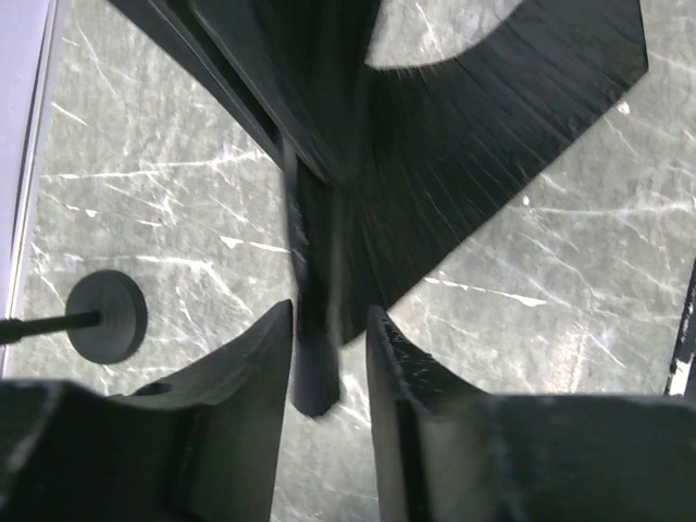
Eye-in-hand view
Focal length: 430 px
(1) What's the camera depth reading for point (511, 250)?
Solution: ~14.8 inches.
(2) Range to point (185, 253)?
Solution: ~18.6 inches.
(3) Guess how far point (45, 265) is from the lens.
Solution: ~21.0 inches.
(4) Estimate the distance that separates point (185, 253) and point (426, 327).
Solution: ~10.8 inches.
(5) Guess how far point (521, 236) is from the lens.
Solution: ~14.7 inches.
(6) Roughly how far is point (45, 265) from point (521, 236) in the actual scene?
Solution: ~22.0 inches.
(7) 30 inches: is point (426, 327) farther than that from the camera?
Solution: No.
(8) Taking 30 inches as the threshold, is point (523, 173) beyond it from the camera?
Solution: No.
